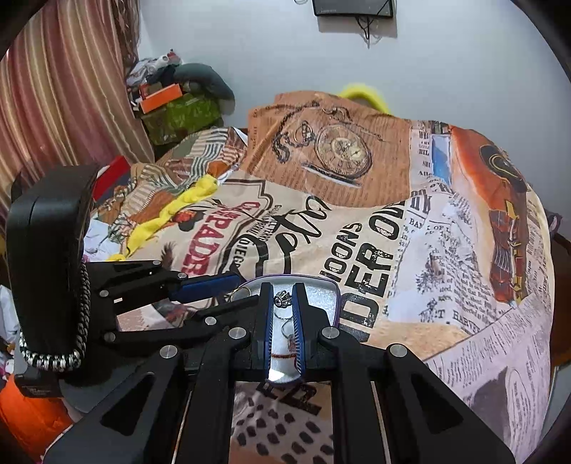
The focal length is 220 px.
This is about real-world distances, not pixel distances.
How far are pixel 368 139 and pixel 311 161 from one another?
171mm

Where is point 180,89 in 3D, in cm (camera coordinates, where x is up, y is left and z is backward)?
(91.9, 61.3, -105.7)

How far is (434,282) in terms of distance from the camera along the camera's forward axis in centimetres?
17.7

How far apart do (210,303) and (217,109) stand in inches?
64.41

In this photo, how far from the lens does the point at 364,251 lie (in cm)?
22.8

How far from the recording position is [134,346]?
0.085 meters

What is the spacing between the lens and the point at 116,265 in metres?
0.138

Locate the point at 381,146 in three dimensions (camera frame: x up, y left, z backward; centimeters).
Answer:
(20.8, -24.1, -44.4)

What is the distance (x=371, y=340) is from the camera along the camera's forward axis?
167mm

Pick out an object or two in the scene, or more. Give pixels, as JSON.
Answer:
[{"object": "small silver ring", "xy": [282, 299]}]

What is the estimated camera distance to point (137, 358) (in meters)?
0.085

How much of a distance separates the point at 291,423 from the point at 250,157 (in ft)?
1.433

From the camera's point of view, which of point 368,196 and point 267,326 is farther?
point 368,196

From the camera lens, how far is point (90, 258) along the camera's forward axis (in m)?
0.521

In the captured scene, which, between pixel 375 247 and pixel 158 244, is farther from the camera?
pixel 158 244

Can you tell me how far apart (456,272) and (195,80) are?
62.31 inches

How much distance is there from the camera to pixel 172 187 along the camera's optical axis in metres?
0.773
